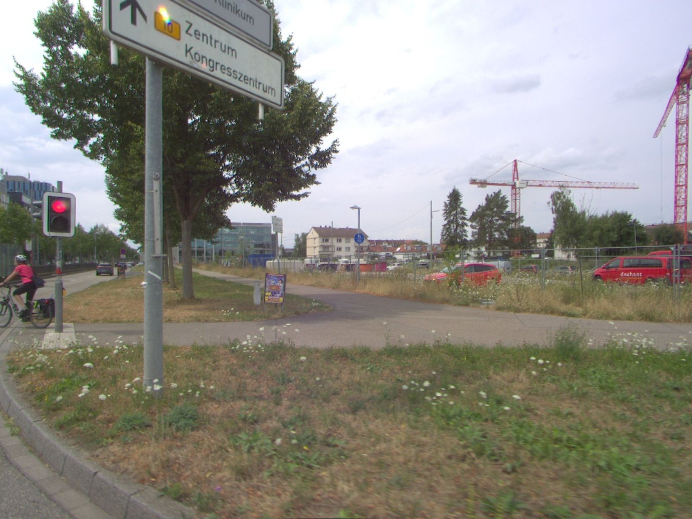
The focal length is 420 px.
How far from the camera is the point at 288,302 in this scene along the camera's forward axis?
1629cm

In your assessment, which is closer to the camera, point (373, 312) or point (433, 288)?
point (373, 312)

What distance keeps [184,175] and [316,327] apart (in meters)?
9.17

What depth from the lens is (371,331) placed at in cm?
1008

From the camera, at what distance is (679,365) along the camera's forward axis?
6263 mm

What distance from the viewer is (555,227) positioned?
224 ft

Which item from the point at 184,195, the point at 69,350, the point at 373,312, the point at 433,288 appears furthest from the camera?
the point at 433,288

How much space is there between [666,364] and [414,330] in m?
4.83

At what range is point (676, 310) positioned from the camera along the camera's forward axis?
1122 cm

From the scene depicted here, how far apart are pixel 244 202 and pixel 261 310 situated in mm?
3548

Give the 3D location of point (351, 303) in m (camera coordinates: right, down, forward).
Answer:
(0.19, 1.65, 16.36)

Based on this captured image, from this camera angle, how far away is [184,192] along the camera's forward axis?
1620cm

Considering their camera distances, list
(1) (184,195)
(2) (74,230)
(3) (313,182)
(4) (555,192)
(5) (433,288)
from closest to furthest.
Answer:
1. (2) (74,230)
2. (3) (313,182)
3. (1) (184,195)
4. (5) (433,288)
5. (4) (555,192)

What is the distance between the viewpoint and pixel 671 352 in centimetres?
719

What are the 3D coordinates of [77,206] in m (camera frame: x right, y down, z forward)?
(-6.37, -1.22, 9.77)

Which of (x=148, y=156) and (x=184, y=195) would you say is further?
(x=184, y=195)

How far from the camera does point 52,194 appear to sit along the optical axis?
31.1 ft

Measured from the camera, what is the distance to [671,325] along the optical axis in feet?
35.3

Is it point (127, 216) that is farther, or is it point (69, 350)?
point (127, 216)

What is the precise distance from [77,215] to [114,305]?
20.5 ft

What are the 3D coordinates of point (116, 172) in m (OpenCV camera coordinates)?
(-7.80, -2.85, 14.11)

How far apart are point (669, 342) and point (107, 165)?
15.9m

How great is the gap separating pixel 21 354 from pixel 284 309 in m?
8.05
